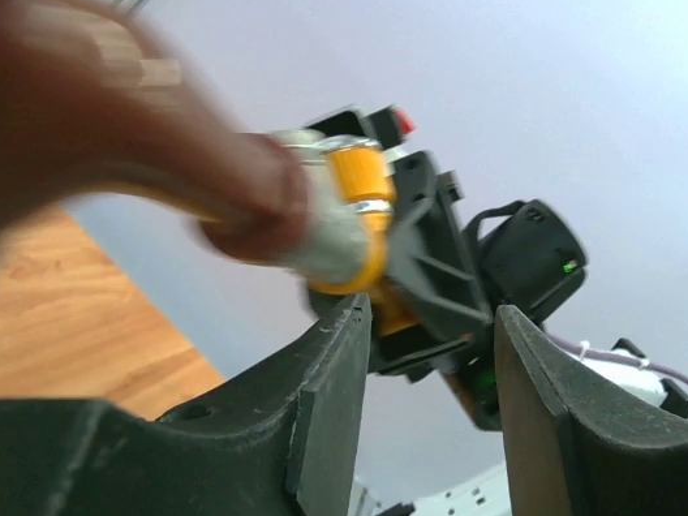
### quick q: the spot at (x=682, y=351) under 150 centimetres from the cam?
yes

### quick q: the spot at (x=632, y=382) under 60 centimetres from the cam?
yes

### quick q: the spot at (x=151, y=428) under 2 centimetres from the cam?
no

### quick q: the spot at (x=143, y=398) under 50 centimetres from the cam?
no

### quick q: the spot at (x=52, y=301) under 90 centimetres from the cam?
yes

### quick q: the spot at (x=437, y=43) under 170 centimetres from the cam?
yes

